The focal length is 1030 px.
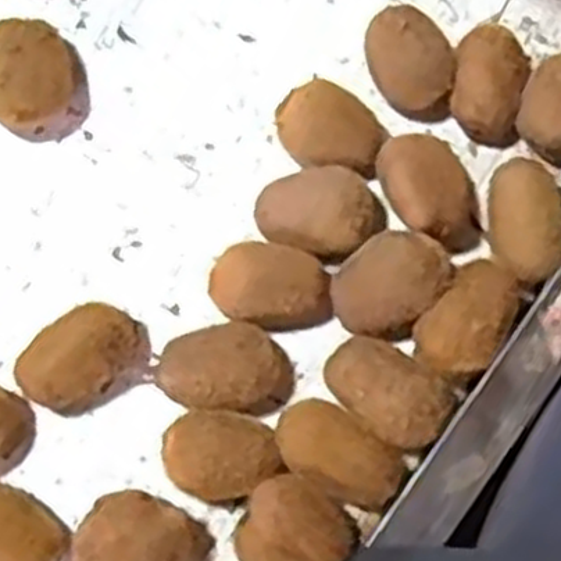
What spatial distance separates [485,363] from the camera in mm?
491

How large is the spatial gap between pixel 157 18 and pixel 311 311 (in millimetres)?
188

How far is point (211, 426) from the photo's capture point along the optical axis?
49.4 centimetres

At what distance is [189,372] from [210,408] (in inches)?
0.80

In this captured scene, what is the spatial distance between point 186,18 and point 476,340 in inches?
9.39

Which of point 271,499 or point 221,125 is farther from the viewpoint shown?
point 221,125

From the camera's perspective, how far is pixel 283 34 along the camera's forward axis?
56.3 centimetres

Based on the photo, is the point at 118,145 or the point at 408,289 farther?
the point at 118,145

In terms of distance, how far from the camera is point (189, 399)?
50.2 cm

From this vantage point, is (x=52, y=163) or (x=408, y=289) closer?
(x=408, y=289)

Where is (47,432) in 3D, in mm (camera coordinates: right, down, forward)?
(-119, 78, 530)

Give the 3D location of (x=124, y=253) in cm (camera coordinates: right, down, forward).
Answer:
(-8.3, -1.4, 54.3)

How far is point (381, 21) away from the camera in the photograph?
53.5 cm

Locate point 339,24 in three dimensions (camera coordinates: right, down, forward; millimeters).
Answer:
(33, -141, 563)

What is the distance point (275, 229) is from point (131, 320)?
86mm

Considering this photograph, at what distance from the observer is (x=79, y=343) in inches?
19.79

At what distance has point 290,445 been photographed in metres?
0.497

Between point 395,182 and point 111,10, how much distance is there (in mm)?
190

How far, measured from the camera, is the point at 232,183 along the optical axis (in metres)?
0.549

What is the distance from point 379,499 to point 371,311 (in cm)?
9.0

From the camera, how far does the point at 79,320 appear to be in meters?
0.510
